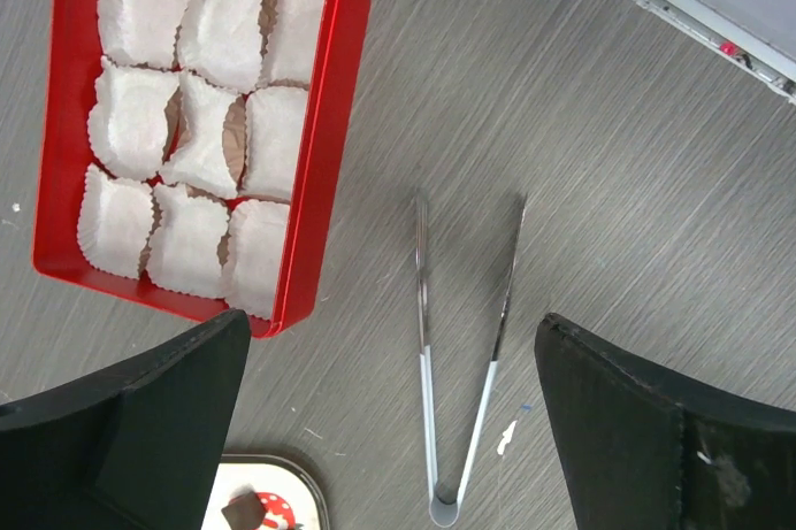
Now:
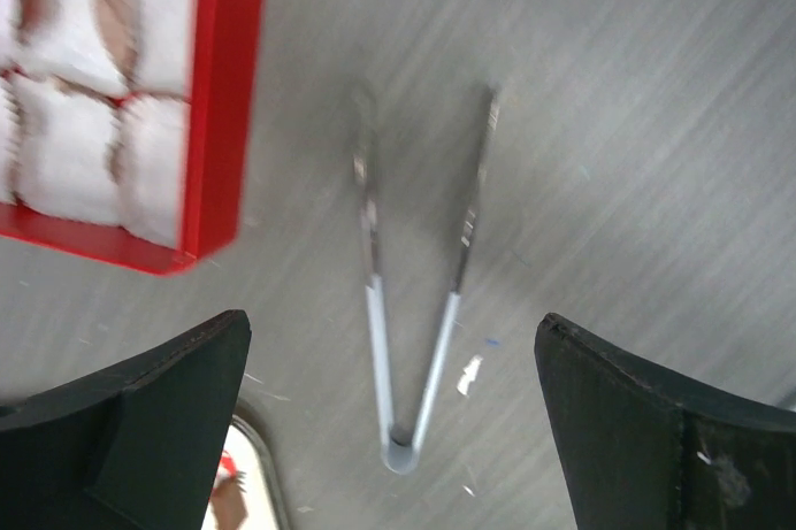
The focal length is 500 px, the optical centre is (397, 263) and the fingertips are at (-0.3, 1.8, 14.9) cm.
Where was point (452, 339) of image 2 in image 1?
[490, 403]
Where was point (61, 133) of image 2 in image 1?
[183, 226]
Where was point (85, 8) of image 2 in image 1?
[214, 136]
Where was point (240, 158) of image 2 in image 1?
[323, 245]
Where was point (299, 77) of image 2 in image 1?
[369, 186]
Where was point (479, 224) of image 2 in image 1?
[512, 304]
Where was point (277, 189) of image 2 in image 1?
[348, 273]
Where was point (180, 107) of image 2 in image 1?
[275, 206]
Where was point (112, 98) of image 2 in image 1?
[225, 200]
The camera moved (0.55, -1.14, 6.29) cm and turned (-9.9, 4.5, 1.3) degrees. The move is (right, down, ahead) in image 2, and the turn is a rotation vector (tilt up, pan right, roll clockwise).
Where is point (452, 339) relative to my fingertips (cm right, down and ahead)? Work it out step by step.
Match in image 1: (490, 403)
Lens distortion: small
Corrected for the turn = (490, 403) rotated by (9.9, -4.5, -1.3) degrees = (450, 311)
Disparity in y = 311 − 339 = -28 px
Pixels from centre = 311 − 263 = 48 px
Depth = (focal length × move down − pixels from centre × move ahead) ÷ disparity = (500 × (-1.14) − 48 × 6.29) ÷ (-28) = (-570 − 301.92) ÷ (-28) = -871.92 ÷ (-28) = 31.1 cm
Right of the camera = (x − centre x) × depth ÷ focal length = (452 − 397) × 31.1 ÷ 500 = 3.4 cm
Down from the camera = (y − centre y) × depth ÷ focal length = (339 − 263) × 31.1 ÷ 500 = 4.7 cm
From the fingertips = (right, down, depth) − fingertips = (3.4, 4.7, 31.1) − (-0.3, 1.8, 14.9) = (3.7, 2.9, 16.2) cm
Between the fingers? no
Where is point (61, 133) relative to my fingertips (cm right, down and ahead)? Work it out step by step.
Match in image 1: (183, 226)
Lens distortion: small
Corrected for the turn = (183, 226) rotated by (9.9, -4.5, -1.3) degrees = (126, 140)
Disparity in x = 126 − 61 = 65 px
Pixels from centre = 126 − 397 = -271 px
Depth = (focal length × move right − pixels from centre × move ahead) ÷ disparity = (500 × 0.55 − (-271) × 6.29) ÷ 65 = (275 − (-1704.59)) ÷ 65 = 1979.59 ÷ 65 = 30.5 cm
Right of the camera ≈ -20.8 cm
Down from the camera ≈ -8.0 cm
From the fingertips = (right, down, depth) − fingertips = (-20.8, -8.0, 30.5) − (-0.3, 1.8, 14.9) = (-20.5, -9.8, 15.6) cm
Between the fingers? no
